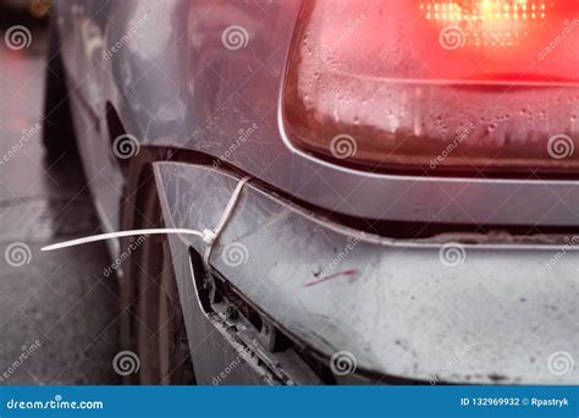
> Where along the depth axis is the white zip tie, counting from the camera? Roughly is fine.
Roughly 1053 mm
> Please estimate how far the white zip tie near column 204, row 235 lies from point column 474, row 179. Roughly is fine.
Roughly 227 mm
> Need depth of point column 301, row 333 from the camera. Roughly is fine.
Roughly 936 mm
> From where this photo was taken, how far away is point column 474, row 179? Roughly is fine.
Roughly 932 mm
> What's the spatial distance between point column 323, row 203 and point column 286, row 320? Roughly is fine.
Roughly 84 mm
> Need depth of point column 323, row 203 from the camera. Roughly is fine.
Roughly 953 mm
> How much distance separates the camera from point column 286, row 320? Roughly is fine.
Roughly 950 mm
